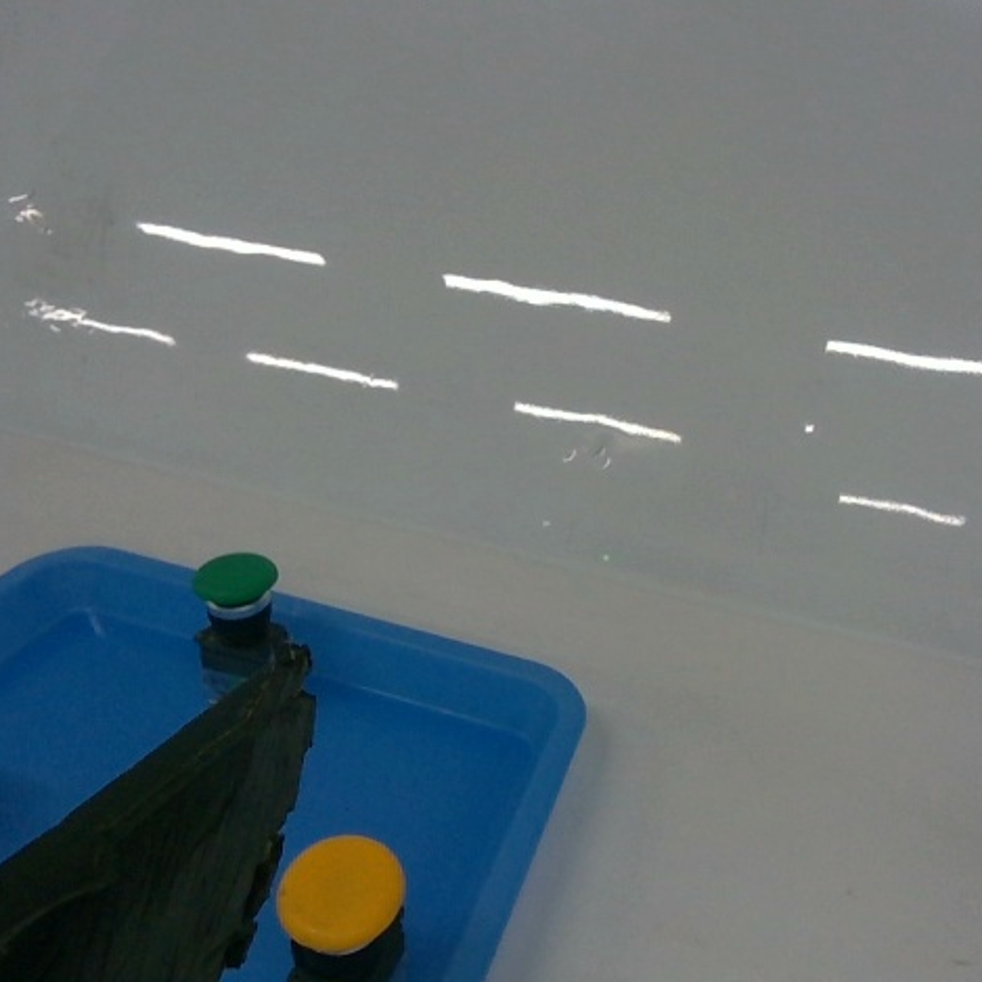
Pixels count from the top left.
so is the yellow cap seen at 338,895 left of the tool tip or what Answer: Yes
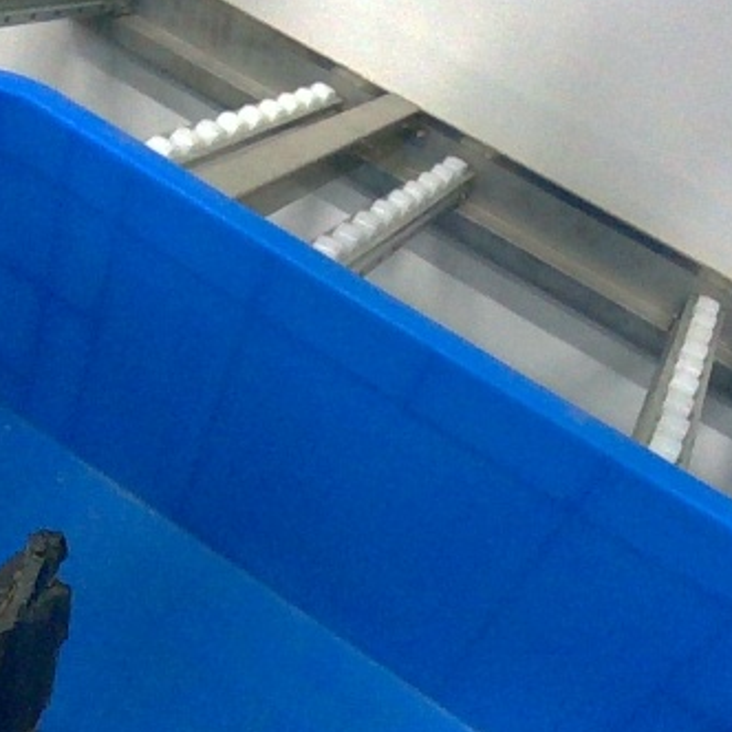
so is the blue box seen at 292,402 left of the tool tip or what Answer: Yes
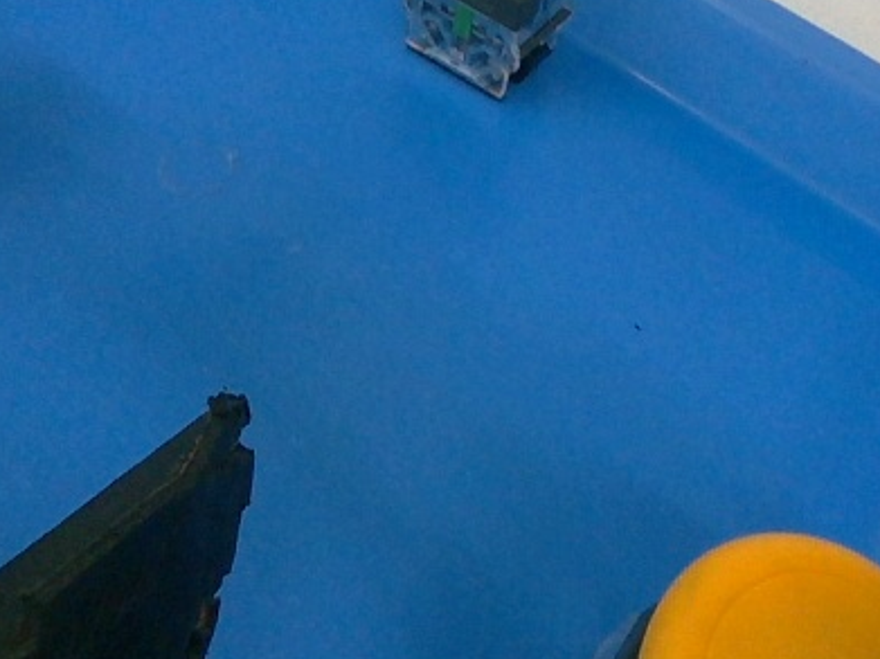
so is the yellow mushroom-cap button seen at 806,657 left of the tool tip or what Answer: No
